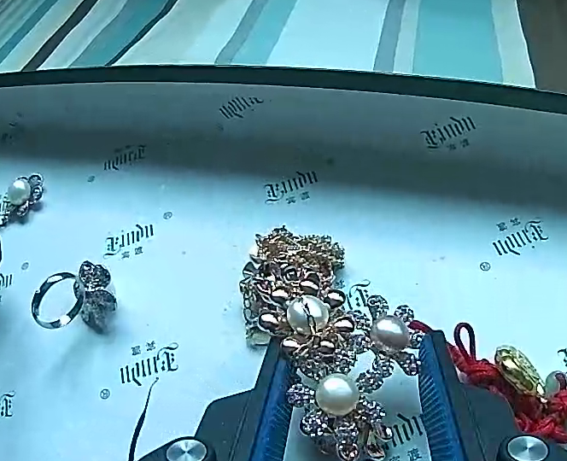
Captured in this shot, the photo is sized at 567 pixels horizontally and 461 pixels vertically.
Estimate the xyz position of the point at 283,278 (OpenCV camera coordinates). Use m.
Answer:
(0.000, 0.014, 0.147)

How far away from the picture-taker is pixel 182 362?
0.473 ft

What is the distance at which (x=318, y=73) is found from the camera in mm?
162

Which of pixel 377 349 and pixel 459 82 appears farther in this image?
pixel 459 82

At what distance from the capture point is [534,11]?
0.254 meters

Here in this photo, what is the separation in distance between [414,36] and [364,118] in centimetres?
9.6

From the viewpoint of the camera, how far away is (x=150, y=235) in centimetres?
17.5

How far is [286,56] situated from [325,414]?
169 millimetres

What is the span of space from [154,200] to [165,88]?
0.040m

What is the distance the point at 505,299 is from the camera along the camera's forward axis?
0.138m

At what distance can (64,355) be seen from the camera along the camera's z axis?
152mm

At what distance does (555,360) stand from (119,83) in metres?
0.174

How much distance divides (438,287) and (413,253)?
0.014m

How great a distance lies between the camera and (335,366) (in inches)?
4.63

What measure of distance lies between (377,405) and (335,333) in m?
0.020

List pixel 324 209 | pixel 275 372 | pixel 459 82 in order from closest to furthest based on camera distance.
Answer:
pixel 275 372
pixel 459 82
pixel 324 209

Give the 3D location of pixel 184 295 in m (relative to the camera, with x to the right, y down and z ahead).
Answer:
(-0.031, 0.020, 0.158)

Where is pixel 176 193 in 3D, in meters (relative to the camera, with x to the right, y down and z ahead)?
(-0.039, -0.013, 0.185)

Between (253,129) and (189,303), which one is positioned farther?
(253,129)

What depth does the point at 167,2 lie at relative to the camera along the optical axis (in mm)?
314

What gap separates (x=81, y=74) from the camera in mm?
190

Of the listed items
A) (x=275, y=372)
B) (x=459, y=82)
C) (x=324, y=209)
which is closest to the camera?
(x=275, y=372)

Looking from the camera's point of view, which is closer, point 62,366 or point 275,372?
point 275,372
